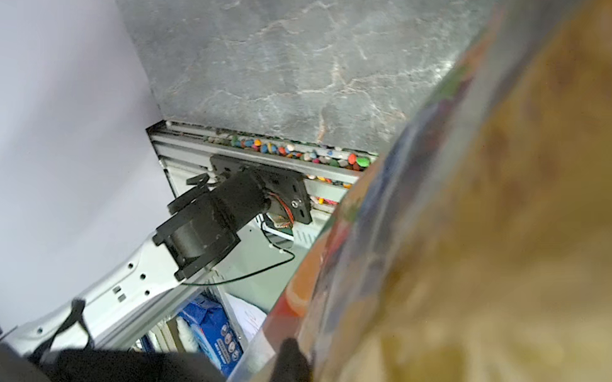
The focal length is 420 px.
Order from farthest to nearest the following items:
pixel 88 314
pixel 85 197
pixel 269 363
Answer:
pixel 85 197
pixel 88 314
pixel 269 363

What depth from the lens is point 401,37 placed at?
0.32m

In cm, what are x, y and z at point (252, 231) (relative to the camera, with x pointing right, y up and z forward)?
(-8.1, -5.2, 65.1)

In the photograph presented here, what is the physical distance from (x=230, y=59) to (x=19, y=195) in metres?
0.42

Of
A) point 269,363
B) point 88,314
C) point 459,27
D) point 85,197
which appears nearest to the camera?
point 269,363

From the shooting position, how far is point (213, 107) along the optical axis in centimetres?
55.1

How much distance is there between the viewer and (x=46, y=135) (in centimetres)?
66.2

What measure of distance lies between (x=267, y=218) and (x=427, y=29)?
354 millimetres

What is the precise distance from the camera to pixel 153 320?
505 mm

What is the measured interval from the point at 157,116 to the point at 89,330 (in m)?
0.39

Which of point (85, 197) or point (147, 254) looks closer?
point (147, 254)

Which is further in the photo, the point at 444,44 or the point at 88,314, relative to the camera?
the point at 88,314

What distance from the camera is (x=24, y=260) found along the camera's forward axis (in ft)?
2.24

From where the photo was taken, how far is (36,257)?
0.69 m

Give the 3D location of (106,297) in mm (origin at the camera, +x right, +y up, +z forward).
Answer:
(-219, -106, 482)

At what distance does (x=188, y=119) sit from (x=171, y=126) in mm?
76

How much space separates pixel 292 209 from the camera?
21.09 inches

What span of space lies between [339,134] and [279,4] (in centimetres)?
13.3

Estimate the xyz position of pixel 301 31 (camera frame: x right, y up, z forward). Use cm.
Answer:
(-0.4, 14.1, 38.2)

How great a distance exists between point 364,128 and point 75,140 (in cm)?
52.9

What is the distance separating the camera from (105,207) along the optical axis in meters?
0.76

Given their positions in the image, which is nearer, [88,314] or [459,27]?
[459,27]

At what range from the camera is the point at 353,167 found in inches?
17.19
